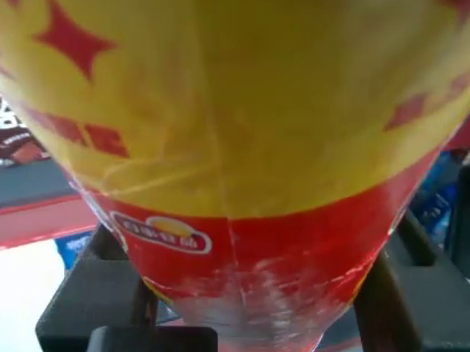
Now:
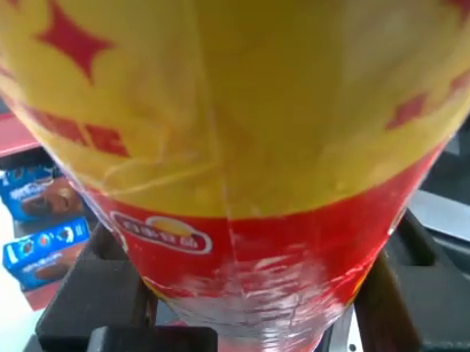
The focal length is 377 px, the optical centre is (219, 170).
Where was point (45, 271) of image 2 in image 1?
hidden
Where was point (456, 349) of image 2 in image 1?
on the gripper
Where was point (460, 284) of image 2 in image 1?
on the gripper
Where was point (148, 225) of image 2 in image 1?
on the gripper
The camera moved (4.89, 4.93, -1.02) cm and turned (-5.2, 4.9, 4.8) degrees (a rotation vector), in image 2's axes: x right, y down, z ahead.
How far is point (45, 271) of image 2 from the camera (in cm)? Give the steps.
Match in image 1: hidden, so can't triangulate
Estimated depth: about 55.9 cm
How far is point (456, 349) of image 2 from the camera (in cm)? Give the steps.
Match in image 1: it moves with the camera, so can't triangulate
Estimated depth: about 6.2 cm
